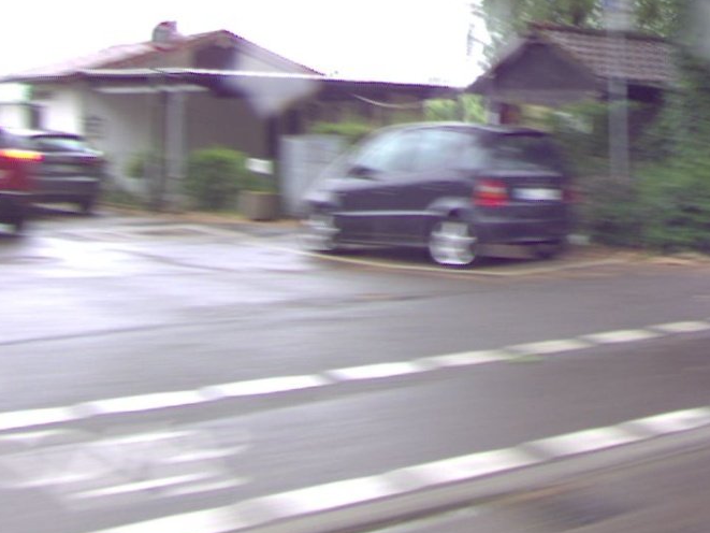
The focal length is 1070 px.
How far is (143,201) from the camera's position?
21351 mm

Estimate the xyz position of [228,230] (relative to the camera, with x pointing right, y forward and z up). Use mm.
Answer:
(-1670, 15267, 501)

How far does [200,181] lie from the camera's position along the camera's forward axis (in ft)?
65.8

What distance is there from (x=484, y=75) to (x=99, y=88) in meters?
11.8

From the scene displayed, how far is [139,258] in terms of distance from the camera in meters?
11.7

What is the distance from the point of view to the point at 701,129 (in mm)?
12467

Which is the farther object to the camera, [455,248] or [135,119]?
[135,119]

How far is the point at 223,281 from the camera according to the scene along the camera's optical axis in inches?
377

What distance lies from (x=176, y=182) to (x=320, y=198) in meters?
7.36

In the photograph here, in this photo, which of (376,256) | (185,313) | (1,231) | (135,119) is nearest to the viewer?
(185,313)

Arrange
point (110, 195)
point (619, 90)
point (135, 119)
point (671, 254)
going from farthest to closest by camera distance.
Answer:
point (135, 119) > point (110, 195) > point (619, 90) > point (671, 254)

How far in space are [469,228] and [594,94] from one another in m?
5.34

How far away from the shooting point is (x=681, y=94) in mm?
12931

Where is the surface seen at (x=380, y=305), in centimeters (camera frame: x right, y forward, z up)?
(22, 820, -28)

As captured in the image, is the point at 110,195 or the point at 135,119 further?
the point at 135,119

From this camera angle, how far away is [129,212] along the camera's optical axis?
19061 mm

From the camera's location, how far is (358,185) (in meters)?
12.8

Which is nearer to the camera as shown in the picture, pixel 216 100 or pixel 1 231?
pixel 1 231

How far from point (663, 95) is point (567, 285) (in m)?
7.61

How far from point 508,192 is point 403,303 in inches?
138

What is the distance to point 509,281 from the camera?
31.0 feet

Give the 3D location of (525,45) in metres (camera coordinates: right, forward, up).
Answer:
(2.87, 17.66, 3.57)

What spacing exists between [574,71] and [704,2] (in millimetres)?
4202
